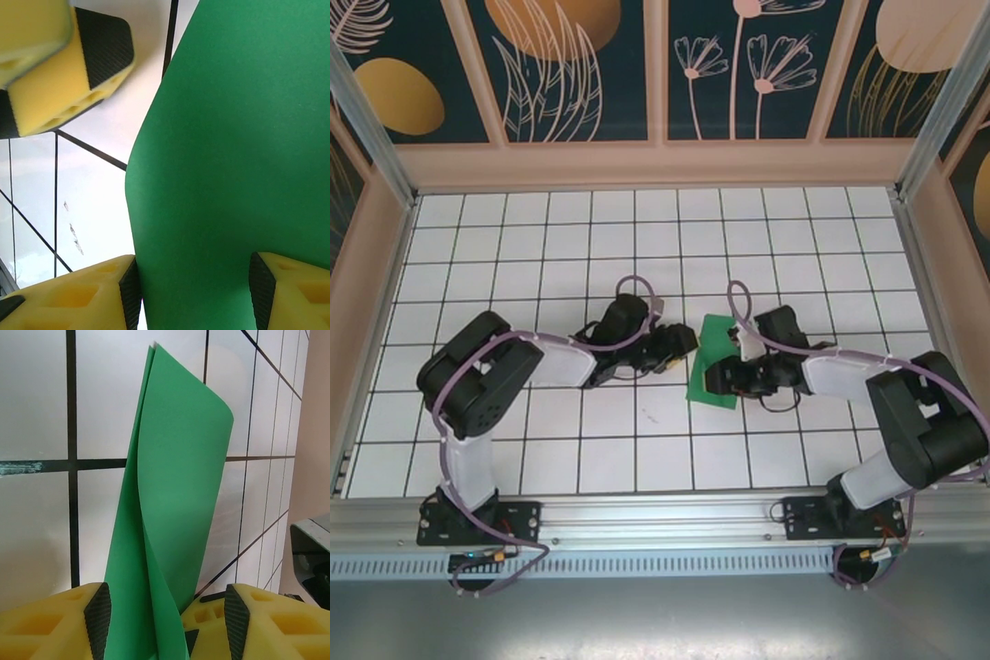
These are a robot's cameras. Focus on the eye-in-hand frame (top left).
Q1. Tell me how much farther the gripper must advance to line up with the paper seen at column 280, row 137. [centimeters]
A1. About 0.8 centimeters.

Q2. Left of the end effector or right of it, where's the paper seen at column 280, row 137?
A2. Right.

